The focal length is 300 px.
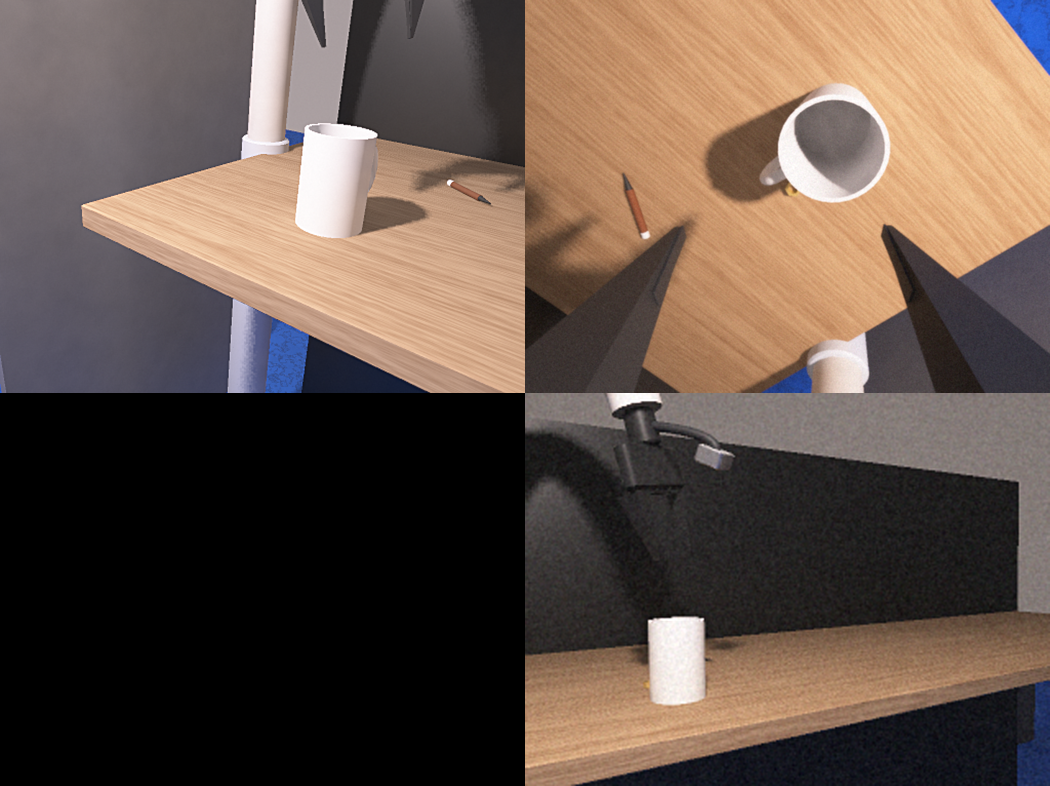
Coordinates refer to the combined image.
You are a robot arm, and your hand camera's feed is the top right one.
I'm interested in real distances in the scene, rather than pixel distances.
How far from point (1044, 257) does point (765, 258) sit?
1.841ft

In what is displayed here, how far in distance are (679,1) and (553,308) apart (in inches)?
20.37

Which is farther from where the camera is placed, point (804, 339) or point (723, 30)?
point (804, 339)

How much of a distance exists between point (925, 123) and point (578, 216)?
457mm

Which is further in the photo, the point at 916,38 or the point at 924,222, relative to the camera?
the point at 924,222

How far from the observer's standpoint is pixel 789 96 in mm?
311

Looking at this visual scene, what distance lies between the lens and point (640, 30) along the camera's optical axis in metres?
0.306

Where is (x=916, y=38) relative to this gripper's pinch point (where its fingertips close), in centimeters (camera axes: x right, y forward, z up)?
(11.9, 13.4, 15.9)

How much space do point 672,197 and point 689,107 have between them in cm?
11.9

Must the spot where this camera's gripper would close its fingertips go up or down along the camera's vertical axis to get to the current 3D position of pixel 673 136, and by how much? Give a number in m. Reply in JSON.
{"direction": "up", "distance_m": 0.085}

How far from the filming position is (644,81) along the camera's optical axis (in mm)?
327

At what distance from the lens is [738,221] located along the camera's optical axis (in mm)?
382

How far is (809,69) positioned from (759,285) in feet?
0.940

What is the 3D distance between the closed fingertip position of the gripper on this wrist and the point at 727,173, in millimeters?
233

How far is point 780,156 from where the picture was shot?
22.2cm

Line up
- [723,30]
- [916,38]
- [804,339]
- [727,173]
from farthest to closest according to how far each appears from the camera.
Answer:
[804,339], [727,173], [723,30], [916,38]

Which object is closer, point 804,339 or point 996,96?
point 996,96

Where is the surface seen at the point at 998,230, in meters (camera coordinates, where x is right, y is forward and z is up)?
(0.235, 0.335, -0.038)

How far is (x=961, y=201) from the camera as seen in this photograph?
0.328 metres

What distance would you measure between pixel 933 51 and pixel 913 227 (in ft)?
0.605

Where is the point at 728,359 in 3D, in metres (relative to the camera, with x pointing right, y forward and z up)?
(-0.096, 0.494, -0.267)

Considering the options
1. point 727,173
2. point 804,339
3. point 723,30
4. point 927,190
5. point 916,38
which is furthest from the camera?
point 804,339

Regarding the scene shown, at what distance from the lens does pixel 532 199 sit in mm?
420

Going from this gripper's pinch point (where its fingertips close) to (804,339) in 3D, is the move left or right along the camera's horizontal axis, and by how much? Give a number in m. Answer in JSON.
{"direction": "right", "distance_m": 0.027}

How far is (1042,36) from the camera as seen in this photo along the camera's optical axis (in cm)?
100.8

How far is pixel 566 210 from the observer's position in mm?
417

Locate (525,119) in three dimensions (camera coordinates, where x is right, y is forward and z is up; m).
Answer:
(-0.321, 0.369, 0.094)
